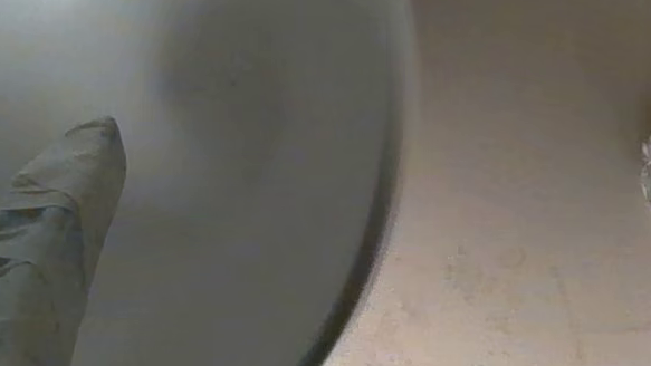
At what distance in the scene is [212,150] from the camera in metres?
0.135

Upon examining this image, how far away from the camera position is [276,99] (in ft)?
0.418

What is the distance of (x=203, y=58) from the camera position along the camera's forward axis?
0.435 feet

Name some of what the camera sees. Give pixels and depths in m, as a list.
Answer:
- dish (29, 118): 0.140 m

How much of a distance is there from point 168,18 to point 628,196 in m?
0.091

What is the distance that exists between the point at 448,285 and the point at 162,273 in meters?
0.055

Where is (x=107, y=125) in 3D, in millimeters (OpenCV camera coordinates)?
(-35, -9, 116)

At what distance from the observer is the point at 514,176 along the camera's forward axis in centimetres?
13.7

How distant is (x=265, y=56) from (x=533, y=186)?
0.056 metres

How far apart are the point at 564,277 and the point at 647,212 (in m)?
0.019

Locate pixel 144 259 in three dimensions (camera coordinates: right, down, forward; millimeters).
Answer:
(-34, 15, 136)

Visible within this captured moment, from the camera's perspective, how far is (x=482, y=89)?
0.138 m

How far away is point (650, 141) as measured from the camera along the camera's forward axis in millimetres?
121

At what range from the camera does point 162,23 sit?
0.134m

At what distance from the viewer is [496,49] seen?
137mm
